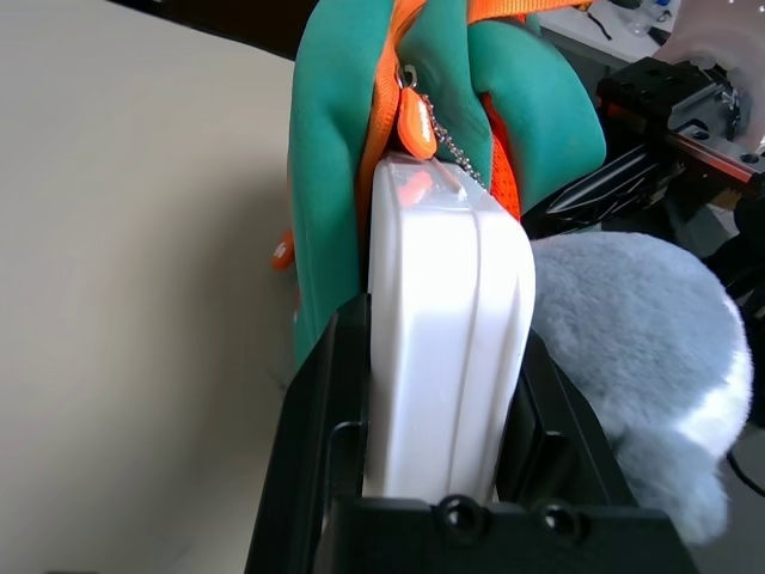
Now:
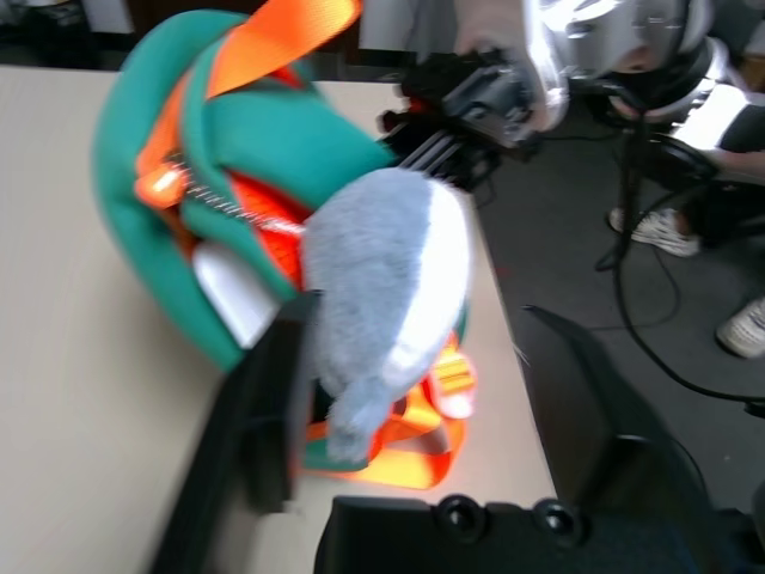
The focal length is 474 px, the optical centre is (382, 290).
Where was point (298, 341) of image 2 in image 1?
on the gripper
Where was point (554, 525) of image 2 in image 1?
on the gripper
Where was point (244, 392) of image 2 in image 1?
on the gripper
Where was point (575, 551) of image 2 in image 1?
on the gripper
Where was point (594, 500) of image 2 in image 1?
on the gripper
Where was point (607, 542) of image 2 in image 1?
on the gripper
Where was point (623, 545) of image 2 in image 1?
on the gripper
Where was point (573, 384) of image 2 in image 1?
on the gripper
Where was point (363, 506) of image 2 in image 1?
on the gripper
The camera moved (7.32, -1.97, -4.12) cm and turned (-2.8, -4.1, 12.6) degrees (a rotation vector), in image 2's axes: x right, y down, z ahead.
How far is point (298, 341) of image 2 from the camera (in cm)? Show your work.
Same point in image 1: it moves with the camera, so can't triangulate
Estimated depth ≈ 9.9 cm
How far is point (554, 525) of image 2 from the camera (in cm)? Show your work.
Same point in image 1: it moves with the camera, so can't triangulate
Estimated depth ≈ 6.4 cm
